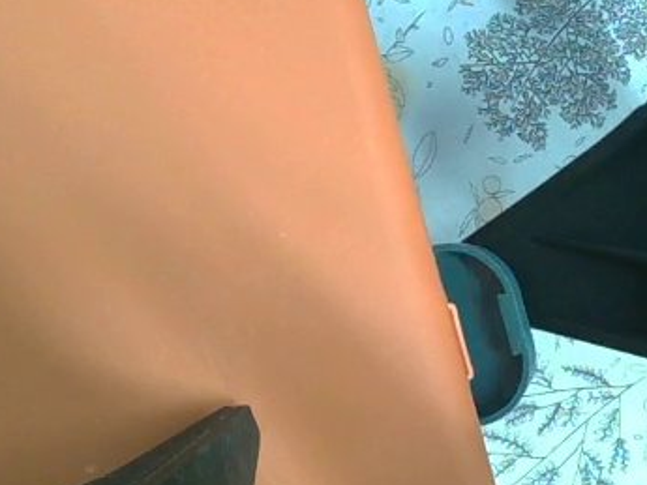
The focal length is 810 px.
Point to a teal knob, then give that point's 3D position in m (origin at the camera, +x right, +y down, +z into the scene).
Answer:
(496, 330), at (0.048, 0.024, 0.217)

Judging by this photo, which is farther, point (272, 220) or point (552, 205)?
point (552, 205)

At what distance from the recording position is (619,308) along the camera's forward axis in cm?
19.5

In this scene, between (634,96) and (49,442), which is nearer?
(49,442)

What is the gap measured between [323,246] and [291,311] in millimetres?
14

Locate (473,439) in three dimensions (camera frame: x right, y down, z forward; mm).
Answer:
(30, 39, 156)

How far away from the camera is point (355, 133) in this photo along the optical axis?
0.516ft

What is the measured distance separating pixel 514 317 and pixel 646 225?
44mm

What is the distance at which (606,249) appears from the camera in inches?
7.71

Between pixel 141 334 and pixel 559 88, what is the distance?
0.262 metres

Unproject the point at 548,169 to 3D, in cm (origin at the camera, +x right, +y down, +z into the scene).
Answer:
(9.9, -3.2, 34.9)

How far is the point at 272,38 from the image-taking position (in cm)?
15.7

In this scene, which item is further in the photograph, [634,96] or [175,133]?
[634,96]

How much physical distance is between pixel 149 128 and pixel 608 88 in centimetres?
26.8

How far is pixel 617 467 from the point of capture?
1.120 ft

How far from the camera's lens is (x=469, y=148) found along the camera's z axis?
1.122 feet

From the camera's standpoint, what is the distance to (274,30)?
0.157 meters

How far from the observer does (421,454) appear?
0.499 feet
